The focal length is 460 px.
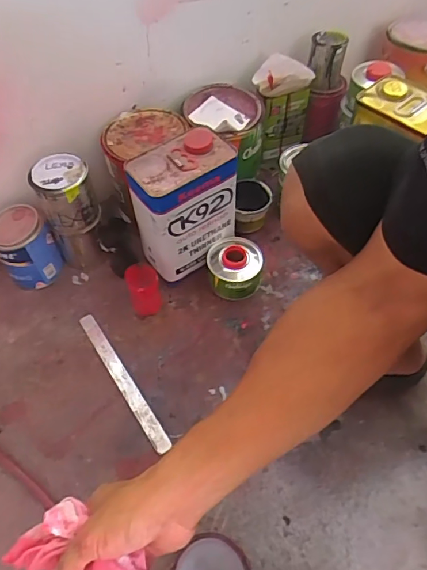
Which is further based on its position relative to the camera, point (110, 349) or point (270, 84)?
point (270, 84)

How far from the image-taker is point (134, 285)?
2.555 ft

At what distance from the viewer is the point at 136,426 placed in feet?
2.429

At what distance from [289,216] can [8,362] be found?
24.14 inches

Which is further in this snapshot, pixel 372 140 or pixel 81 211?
pixel 81 211

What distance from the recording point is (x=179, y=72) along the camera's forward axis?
872 mm

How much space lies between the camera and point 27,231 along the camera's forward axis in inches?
31.30

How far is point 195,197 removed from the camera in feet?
2.380

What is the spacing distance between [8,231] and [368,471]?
0.704 m

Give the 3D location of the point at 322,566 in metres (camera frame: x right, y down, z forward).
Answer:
(0.141, 0.367, 0.638)

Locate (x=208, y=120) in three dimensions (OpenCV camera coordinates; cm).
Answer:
(-1.0, -32.8, 88.9)

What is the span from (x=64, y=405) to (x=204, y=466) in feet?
1.430

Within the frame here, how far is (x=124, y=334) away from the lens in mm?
825

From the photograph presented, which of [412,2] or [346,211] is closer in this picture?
[346,211]

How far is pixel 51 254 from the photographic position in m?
0.846

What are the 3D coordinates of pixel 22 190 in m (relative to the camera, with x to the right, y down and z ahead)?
(-0.379, -0.187, 0.870)

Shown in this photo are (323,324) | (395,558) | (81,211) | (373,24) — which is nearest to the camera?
(323,324)

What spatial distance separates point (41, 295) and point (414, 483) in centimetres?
70.1

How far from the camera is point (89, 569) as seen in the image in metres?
0.408

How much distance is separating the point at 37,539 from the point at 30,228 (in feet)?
1.727

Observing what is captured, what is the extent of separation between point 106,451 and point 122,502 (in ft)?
1.137

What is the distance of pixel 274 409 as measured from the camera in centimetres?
38.3

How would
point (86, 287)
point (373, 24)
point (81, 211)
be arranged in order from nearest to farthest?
point (81, 211) < point (86, 287) < point (373, 24)
